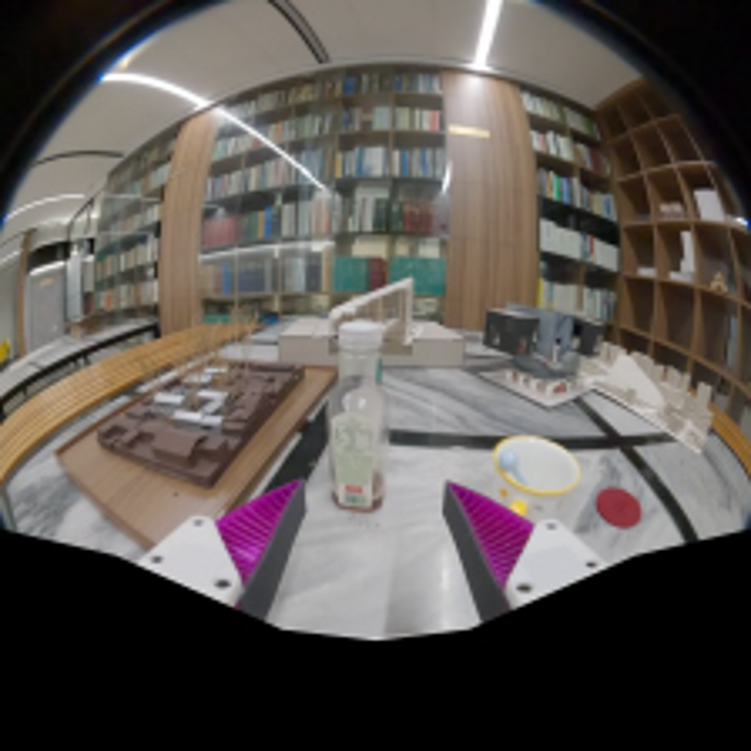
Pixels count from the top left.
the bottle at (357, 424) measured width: 5 centimetres.
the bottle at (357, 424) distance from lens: 28 centimetres.
